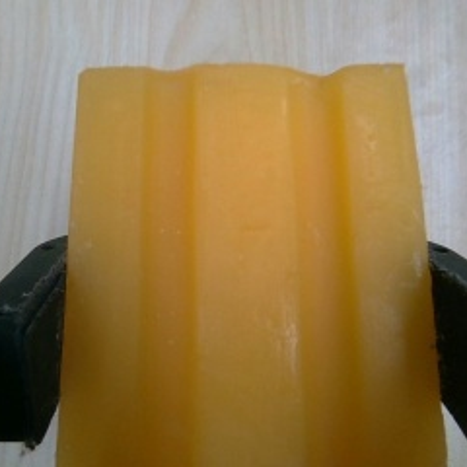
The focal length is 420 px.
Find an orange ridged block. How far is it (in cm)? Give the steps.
Location: (250, 335)
Edges: (69, 265), (427, 265)
Apparent size = 427 − 69 = 358 px
Real size ≈ 6.2 cm
Distance = focal length × real size / apparent size = 420 × 6.2 / 358 = 7.3 cm
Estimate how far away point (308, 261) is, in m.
0.07
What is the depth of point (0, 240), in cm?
17.6
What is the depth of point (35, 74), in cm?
18.6
